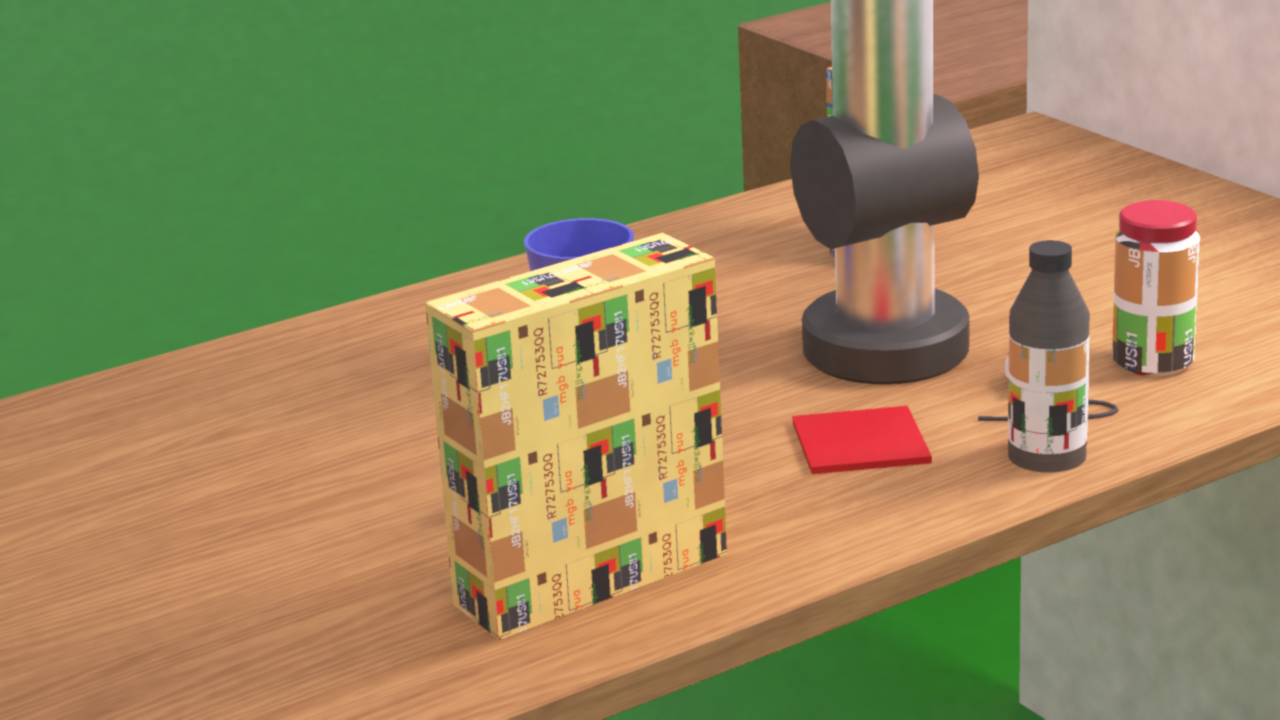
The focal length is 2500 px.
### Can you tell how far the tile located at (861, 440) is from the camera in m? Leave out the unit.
1.85

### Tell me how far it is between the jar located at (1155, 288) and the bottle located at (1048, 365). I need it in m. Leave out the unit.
0.18

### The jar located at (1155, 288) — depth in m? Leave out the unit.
1.91

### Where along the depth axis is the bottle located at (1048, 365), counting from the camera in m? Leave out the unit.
1.77

